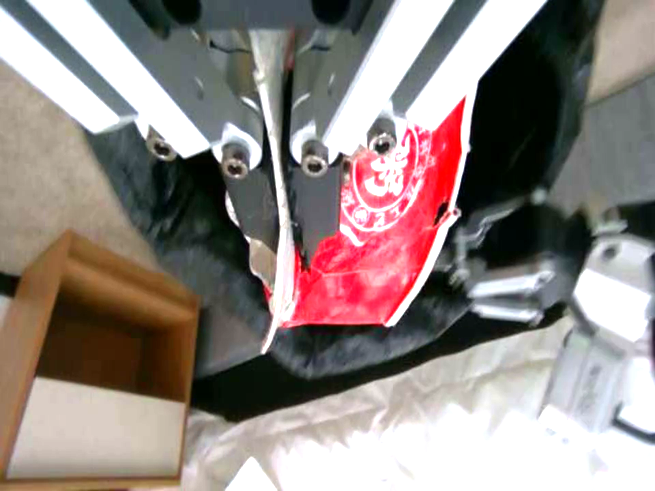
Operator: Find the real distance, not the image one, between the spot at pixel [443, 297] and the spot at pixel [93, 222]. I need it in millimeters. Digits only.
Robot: 898
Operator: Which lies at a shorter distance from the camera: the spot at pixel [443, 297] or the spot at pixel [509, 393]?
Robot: spot at pixel [443, 297]
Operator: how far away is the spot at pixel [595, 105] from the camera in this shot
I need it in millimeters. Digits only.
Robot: 635
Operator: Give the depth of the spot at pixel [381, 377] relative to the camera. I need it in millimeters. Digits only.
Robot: 705
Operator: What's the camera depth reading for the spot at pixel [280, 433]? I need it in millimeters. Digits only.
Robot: 787
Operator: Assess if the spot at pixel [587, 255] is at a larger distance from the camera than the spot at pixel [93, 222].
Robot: No
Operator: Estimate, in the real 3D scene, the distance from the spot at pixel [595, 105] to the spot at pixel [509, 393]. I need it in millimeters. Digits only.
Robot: 451
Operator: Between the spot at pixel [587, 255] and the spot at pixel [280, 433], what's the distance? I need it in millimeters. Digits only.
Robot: 733
